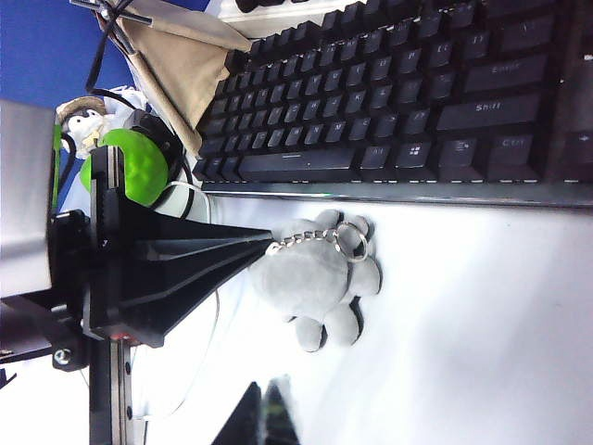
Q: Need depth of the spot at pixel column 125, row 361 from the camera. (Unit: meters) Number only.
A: 0.212
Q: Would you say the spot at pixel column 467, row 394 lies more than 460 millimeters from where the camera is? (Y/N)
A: N
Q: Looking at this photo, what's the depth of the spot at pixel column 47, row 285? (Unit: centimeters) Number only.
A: 15.8
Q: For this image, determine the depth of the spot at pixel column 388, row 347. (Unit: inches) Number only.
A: 9.0
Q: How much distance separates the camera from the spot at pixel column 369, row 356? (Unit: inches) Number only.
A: 9.2
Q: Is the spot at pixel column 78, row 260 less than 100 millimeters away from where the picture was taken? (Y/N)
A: N
